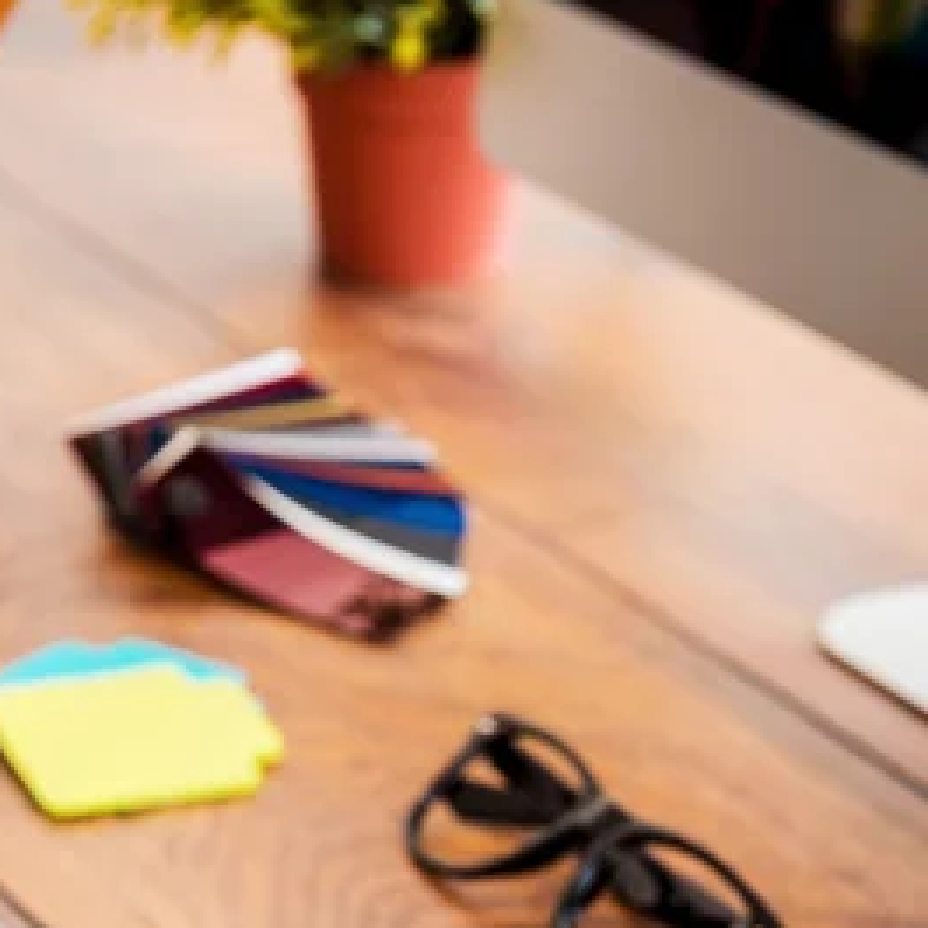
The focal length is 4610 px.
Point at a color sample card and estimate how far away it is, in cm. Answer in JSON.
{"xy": [285, 495], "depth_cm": 128.9}
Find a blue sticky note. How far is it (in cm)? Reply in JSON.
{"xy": [78, 667], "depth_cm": 122.6}
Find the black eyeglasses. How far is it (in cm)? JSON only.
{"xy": [618, 887], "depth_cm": 114.9}
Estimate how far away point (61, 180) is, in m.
1.557
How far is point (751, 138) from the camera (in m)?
1.268
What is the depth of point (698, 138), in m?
1.289
